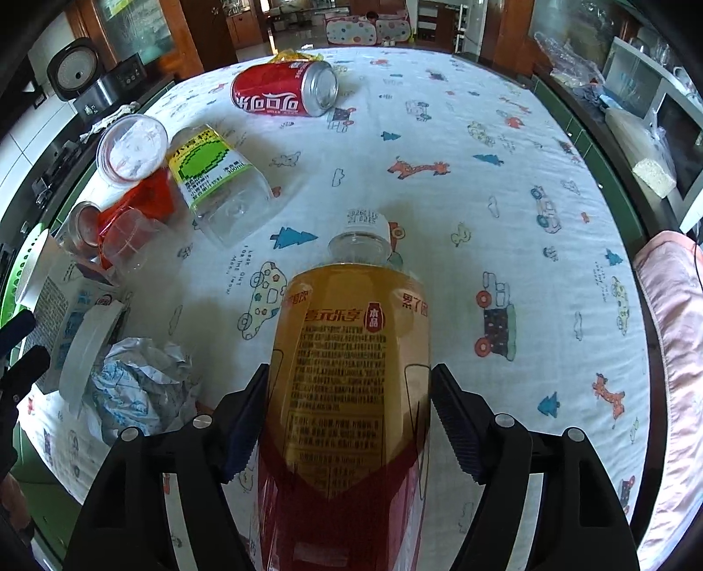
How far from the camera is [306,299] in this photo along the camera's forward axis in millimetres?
93

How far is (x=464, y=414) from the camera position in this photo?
3.04 inches

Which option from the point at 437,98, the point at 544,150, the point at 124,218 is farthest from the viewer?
the point at 437,98

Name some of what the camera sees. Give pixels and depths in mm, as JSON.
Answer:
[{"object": "yellow tea bottle", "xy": [346, 373], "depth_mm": 80}, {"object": "green-labelled bottle", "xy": [215, 175], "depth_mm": 150}, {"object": "red can", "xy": [283, 94], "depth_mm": 200}, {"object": "crumpled paper", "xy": [140, 382], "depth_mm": 98}]

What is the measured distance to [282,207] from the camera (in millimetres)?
190

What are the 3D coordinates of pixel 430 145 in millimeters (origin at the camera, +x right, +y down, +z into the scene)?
(73, -141, 211)

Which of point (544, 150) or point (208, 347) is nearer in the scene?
point (208, 347)

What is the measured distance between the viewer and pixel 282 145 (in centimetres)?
22.2

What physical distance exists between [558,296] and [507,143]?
0.176 meters

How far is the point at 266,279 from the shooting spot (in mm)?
167

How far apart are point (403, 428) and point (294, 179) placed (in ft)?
0.640

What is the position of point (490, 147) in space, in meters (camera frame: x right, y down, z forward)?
(0.138, -0.149, 0.210)

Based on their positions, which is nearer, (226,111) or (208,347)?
(208,347)

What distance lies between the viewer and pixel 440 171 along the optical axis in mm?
197

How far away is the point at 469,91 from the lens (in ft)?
0.870

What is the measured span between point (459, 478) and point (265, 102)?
35.3 cm

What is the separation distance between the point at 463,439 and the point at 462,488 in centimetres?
7.5

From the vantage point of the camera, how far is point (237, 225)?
0.173 m
